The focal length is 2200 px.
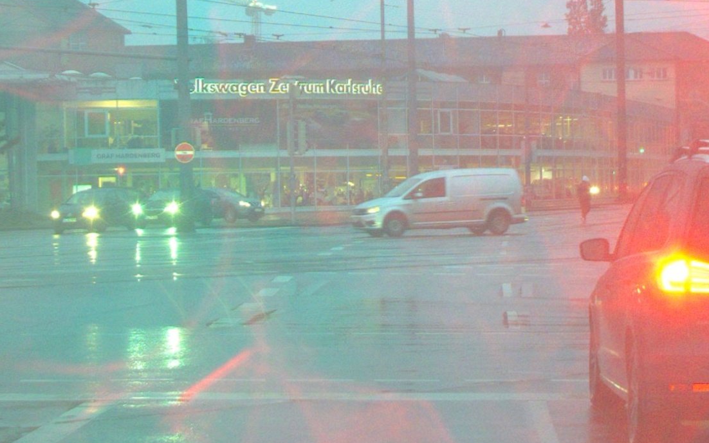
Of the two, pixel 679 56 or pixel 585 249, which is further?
pixel 679 56

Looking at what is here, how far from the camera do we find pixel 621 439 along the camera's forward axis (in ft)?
39.0

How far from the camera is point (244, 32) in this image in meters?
67.4

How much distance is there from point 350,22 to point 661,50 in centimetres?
4729

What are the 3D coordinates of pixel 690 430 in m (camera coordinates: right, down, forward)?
(1.82, 1.12, 11.95)

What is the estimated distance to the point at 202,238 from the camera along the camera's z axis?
67.5 meters

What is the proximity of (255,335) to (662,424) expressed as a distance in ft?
183

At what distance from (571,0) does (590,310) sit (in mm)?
8858

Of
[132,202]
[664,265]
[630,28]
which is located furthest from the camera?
[132,202]

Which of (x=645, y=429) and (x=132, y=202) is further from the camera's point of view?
(x=132, y=202)

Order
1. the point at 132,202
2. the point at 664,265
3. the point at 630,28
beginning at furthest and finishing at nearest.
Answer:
the point at 132,202 > the point at 630,28 > the point at 664,265

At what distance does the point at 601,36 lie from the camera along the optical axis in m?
20.3

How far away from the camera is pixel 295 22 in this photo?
67.4 m

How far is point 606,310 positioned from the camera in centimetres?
1195

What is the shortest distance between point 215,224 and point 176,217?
120 centimetres

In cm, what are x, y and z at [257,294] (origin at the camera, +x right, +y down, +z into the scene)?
(-297, 221, 6766)

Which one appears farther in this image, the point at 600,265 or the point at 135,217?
the point at 135,217

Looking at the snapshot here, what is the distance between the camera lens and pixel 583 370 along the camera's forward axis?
11997 mm

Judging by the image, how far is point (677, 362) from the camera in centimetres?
1184

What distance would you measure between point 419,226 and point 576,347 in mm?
47832

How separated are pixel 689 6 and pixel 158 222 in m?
48.0

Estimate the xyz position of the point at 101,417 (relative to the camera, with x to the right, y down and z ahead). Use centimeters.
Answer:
(-167, 129, 1461)

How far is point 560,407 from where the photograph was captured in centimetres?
1187
